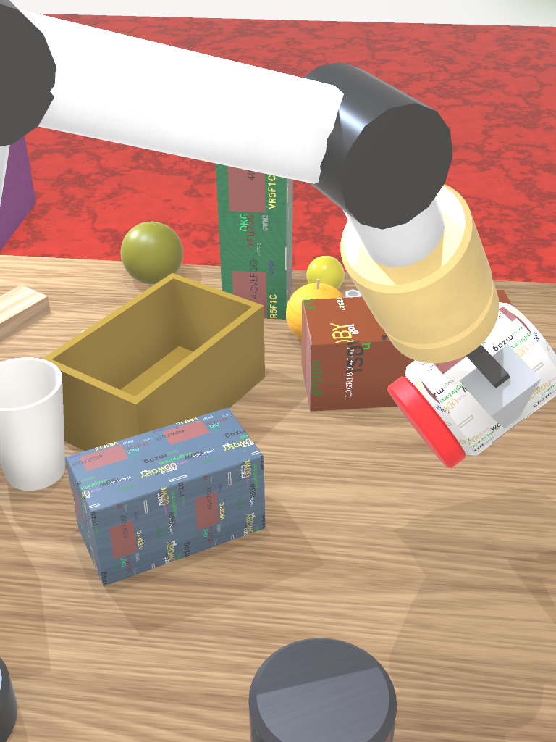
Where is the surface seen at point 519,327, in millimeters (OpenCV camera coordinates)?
(154, -28, 586)

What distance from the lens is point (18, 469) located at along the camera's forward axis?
720mm

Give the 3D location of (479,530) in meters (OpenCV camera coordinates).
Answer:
(0.153, 0.121, 0.698)

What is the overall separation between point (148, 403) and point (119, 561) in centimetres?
12.7

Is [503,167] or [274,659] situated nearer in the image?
[274,659]

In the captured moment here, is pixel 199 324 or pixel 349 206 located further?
pixel 199 324

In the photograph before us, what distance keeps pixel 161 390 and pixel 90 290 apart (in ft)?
1.00

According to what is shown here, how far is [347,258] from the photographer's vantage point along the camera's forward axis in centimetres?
47.6

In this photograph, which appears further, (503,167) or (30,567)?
(503,167)

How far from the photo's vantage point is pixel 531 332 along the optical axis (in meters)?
0.58

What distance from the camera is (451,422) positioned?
1.923 ft

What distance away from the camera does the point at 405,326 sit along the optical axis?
48.9 cm

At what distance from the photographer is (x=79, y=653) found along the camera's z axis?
610 millimetres

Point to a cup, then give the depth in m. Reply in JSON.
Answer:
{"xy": [32, 424], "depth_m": 0.691}

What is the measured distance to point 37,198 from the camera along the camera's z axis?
10.358 feet

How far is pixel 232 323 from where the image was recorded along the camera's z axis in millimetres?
789

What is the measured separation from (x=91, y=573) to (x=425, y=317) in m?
0.33

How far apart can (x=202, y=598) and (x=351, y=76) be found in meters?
0.39

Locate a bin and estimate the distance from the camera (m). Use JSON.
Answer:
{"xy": [153, 351], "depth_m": 0.862}
